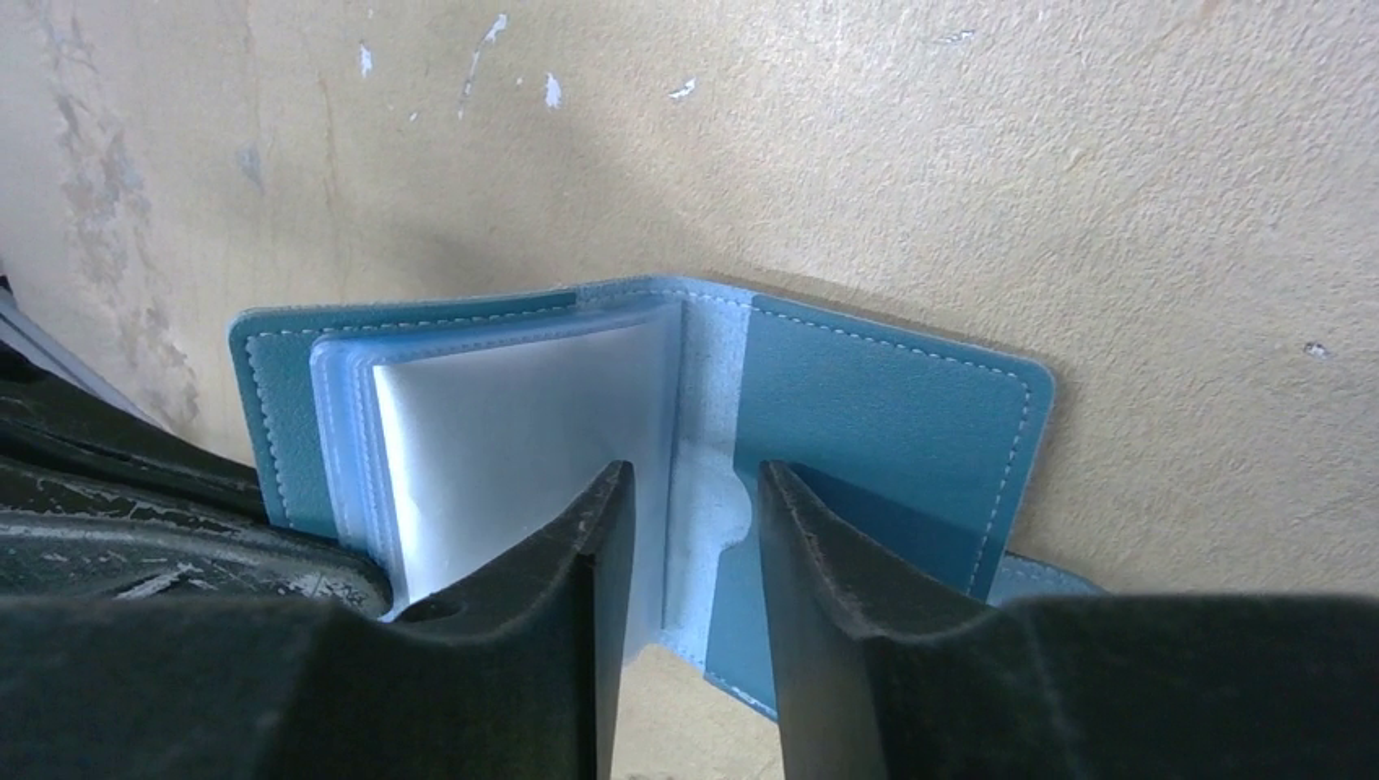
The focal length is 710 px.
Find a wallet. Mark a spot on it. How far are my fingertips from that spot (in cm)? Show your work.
Where the fingertips would meet: at (695, 474), depth ≈ 15.0 cm
Wallet: at (443, 413), depth ≈ 12.1 cm
Ahead = object depth − fingertip depth = 12.1 − 15.0 = -2.9 cm
Right of the fingertips ≈ -4.3 cm
Down from the fingertips ≈ -1.3 cm
Straight-line distance = √(ahead² + right² + down²) = √((-2.9)² + (-4.3)² + (-1.3)²) = 5.3 cm
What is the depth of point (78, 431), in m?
0.130
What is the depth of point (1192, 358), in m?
0.111
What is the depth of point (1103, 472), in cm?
12.5
